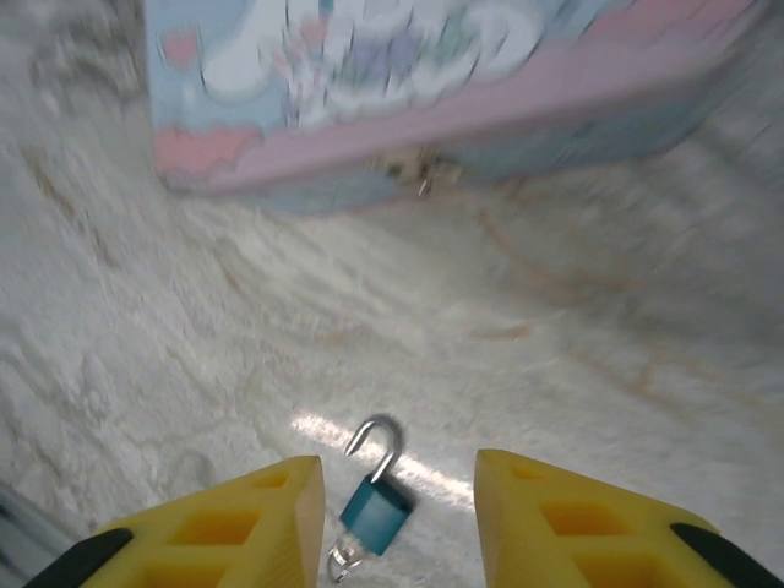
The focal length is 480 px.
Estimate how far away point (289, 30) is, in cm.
14.2
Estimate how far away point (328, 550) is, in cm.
22.0
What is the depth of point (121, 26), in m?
0.278
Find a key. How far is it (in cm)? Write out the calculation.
Pixel: (339, 566)
Edge pixels: (352, 497), (415, 507)
Size in the image = sqrt((415 - 352)^2 + (507 - 497)^2) = 64 px
Actual size: about 2.7 cm
Distance = focal length * actual size / size in the image = 480 * 2.7 / 64 = 20.2 cm
